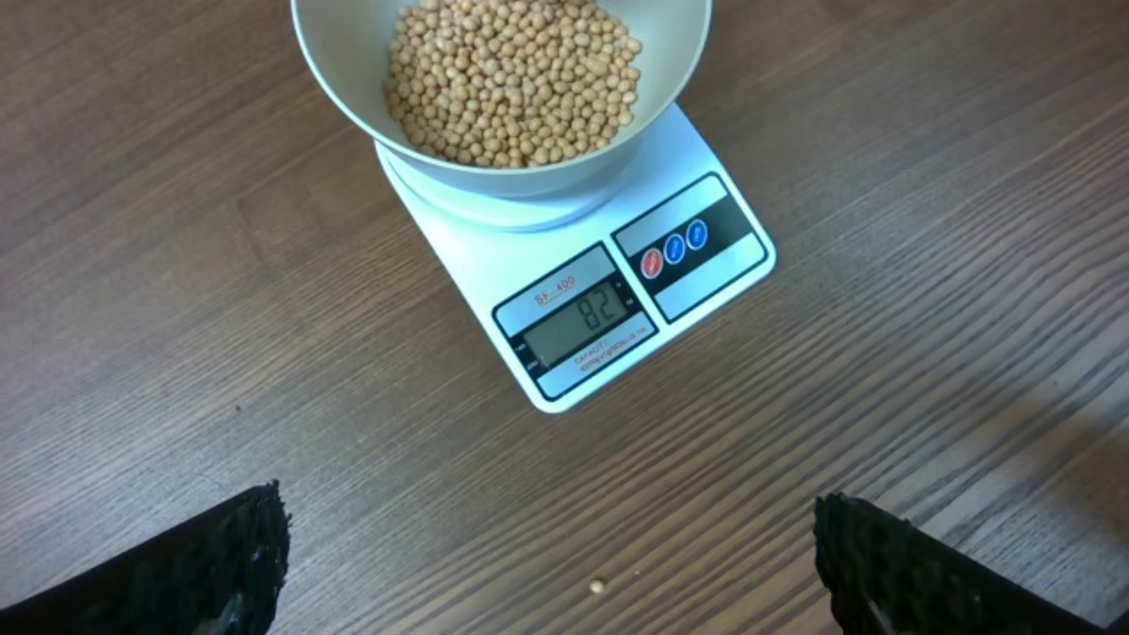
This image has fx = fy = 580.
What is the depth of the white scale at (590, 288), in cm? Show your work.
Real size ≈ 14.9 cm
Edges: (459, 285), (697, 132)
Size in the image = sqrt((697 - 459)^2 + (285 - 132)^2) = 283 px
Distance = focal length * real size / size in the image = 580 * 14.9 / 283 = 30.5 cm
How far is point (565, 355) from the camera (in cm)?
28.6
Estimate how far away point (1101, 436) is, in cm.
31.3
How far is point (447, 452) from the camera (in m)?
0.294
